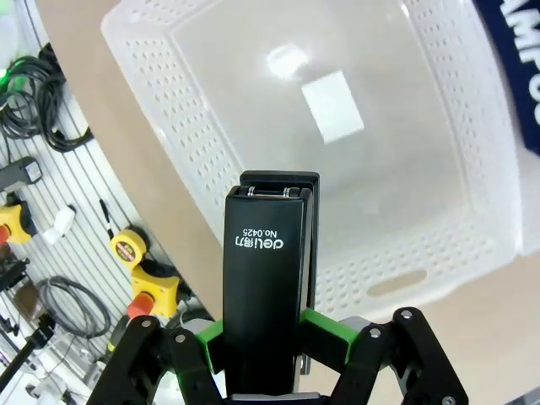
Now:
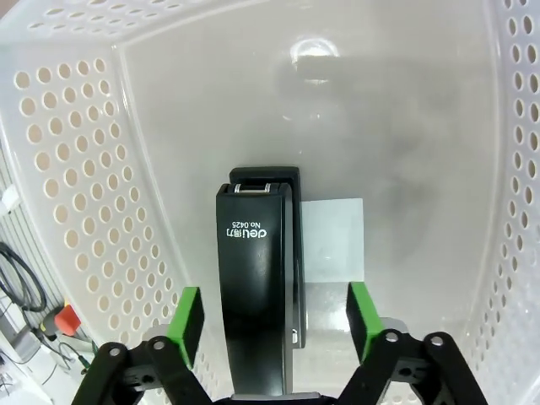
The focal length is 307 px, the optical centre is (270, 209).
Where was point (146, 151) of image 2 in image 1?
[201, 90]
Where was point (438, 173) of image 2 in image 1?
[379, 44]
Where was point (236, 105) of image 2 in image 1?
[252, 43]
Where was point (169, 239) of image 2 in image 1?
[228, 147]
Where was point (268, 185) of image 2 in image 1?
moved
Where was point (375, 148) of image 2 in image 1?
[337, 42]
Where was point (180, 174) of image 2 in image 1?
[227, 97]
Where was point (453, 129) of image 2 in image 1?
[376, 17]
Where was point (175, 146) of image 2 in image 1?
[220, 80]
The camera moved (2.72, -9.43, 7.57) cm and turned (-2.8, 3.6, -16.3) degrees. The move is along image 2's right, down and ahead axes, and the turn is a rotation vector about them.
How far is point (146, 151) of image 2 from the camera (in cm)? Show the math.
Match in image 1: (201, 90)
Lens distortion: too large to triangulate
Estimated depth ≈ 15.7 cm
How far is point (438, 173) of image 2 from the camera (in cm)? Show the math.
Match in image 1: (379, 44)
Lens distortion: too large to triangulate
Estimated depth ≈ 12.8 cm
